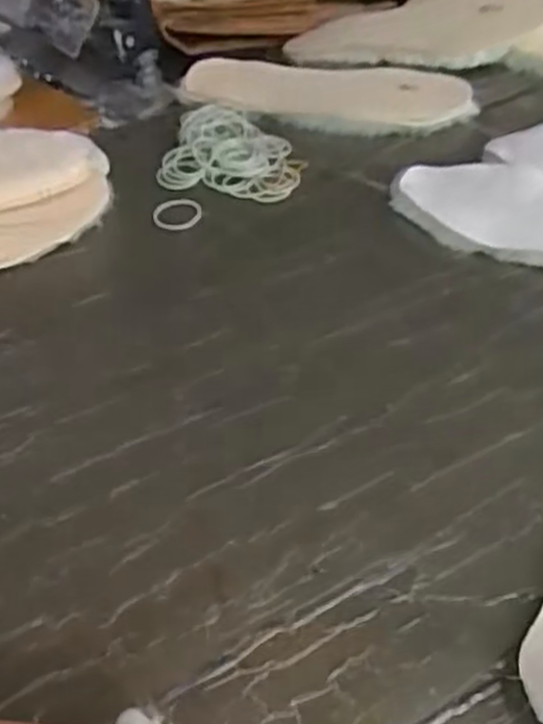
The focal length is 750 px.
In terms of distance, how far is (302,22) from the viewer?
0.920 m

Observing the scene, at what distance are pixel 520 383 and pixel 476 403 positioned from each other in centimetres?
3.3

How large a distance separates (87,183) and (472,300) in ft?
1.075

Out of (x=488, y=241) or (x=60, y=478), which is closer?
(x=60, y=478)

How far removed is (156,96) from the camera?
0.844m

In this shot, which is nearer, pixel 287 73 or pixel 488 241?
pixel 488 241

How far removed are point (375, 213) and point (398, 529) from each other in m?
0.324

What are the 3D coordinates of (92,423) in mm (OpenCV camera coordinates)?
(-117, 41, 488)

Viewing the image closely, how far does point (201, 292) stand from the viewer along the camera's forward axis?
1.966 feet

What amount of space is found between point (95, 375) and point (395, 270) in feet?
0.789

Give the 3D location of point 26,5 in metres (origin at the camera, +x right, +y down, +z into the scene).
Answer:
(-0.262, -0.373, 0.867)

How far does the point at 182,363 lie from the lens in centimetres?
53.5

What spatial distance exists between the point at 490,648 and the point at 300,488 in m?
0.141

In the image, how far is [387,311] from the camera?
0.562 metres

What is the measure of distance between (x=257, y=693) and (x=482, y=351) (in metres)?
0.287

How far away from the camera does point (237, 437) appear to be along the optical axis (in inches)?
18.86

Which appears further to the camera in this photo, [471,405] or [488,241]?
[488,241]

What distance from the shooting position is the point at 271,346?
0.547 meters

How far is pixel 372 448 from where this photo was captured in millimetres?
467

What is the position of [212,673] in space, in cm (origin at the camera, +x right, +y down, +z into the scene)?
(-3.0, 15.5, 35.7)

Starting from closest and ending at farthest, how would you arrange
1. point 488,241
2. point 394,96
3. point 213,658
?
point 213,658 → point 488,241 → point 394,96

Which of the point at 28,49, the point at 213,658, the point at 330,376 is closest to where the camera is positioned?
the point at 213,658

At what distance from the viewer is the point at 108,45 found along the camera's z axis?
86.0 cm
